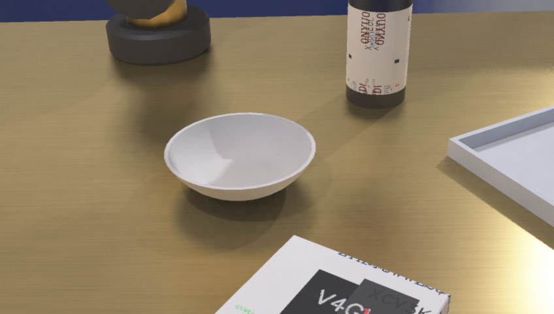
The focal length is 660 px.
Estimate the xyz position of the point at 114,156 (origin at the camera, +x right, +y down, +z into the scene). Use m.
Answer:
(-0.141, -0.001, 0.572)

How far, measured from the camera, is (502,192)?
507 mm

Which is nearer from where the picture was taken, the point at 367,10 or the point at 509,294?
the point at 509,294

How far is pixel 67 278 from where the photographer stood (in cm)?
43.7

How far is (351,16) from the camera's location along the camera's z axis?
60.5 cm

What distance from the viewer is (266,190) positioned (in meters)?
0.476

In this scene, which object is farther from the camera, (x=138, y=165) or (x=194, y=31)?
(x=194, y=31)

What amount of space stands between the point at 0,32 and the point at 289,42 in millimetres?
374

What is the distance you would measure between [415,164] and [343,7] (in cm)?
60.7

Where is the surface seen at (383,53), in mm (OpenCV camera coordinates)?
(97, -95, 604)

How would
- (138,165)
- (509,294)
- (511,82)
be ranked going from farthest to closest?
(511,82) → (138,165) → (509,294)

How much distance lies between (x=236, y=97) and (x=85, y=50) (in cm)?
23.3

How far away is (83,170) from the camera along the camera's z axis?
553 mm

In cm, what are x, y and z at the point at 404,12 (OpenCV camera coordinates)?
(11.4, -12.9, 59.0)

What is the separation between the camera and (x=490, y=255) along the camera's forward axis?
17.51 inches

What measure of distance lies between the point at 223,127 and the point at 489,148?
0.227m

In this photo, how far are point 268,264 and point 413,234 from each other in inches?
5.10

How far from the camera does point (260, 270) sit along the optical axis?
38.2 cm

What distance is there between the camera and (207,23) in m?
0.762

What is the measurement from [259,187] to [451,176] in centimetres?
16.4

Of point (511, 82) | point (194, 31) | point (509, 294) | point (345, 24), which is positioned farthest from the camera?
point (345, 24)

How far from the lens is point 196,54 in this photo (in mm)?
755
